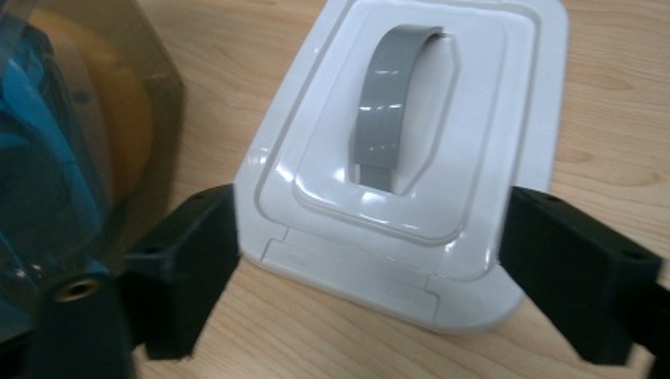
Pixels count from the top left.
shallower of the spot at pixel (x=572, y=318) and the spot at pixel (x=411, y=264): the spot at pixel (x=572, y=318)
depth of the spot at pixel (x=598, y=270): 0.067 meters
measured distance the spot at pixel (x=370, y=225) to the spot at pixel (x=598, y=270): 0.131 meters
